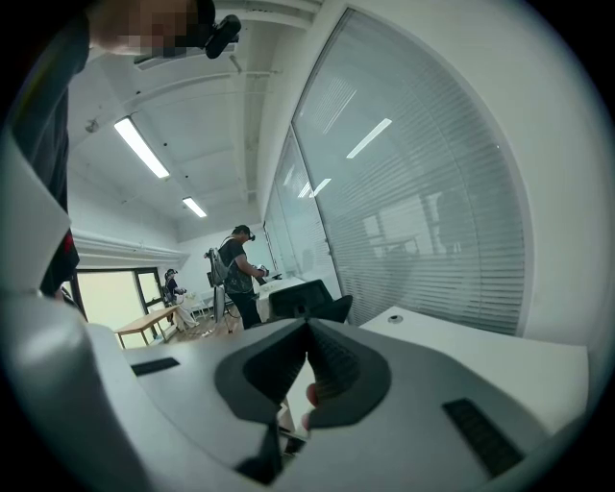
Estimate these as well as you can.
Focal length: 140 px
Now determine: the point at x=273, y=196 or the point at x=398, y=329, which is farther from the camera? -> point at x=273, y=196
Now determine: the point at x=379, y=161 or the point at x=178, y=259, which is farther from the camera? -> point at x=178, y=259
Now determine: the point at x=296, y=188 or the point at x=405, y=247, which is farther from the camera? -> point at x=296, y=188
the camera and the point at x=254, y=152 less than 400 cm apart? (yes/no) -> Yes.
Please compute the straight-line distance between the point at x=296, y=188 and the point at x=379, y=161. (Unit: cm) Number only. -> 101
So how far is the point at x=398, y=329 from the point at x=254, y=152, in cm? Number only. -> 345
